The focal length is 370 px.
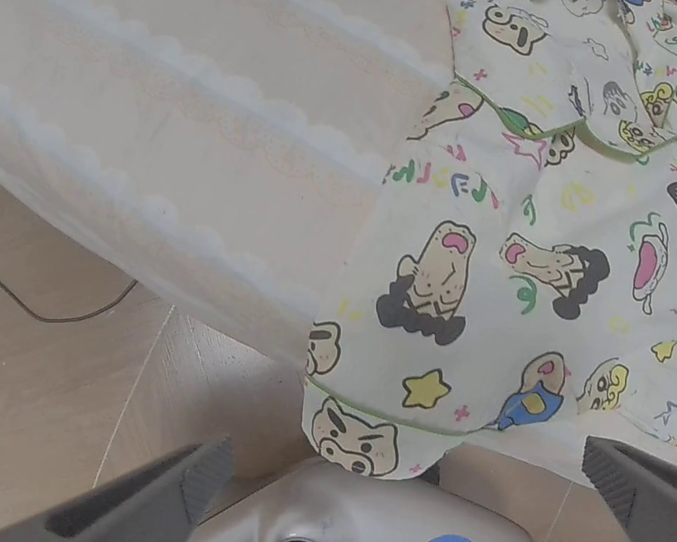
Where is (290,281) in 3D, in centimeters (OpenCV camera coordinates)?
(-2.4, 0.5, 18.9)

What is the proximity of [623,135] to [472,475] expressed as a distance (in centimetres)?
60.2

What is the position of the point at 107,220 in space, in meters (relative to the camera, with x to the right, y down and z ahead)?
(-0.136, -0.028, 0.205)

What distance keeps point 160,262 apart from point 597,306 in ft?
0.834

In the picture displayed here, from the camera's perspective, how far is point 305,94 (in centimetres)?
19.4

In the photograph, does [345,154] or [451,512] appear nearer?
[345,154]

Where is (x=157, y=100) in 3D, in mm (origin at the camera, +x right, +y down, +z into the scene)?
(-102, -92, 189)

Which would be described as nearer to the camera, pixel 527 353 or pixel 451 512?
pixel 527 353

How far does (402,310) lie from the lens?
186mm

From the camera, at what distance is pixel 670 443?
0.611ft

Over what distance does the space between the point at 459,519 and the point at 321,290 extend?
0.332 meters

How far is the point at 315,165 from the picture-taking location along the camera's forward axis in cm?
19.0

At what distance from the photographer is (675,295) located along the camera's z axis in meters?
0.191

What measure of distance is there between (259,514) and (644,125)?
487 millimetres

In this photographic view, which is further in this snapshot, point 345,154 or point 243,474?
point 243,474

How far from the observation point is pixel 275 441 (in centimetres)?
57.4

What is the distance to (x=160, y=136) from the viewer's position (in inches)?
7.38

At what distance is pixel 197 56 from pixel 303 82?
6.4 centimetres

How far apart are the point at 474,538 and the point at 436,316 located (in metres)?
0.326

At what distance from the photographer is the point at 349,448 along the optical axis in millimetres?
189

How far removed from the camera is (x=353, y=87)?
7.76 inches

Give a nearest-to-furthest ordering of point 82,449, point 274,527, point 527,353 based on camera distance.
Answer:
point 527,353 < point 274,527 < point 82,449

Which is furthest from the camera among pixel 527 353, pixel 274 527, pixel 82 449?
pixel 82 449
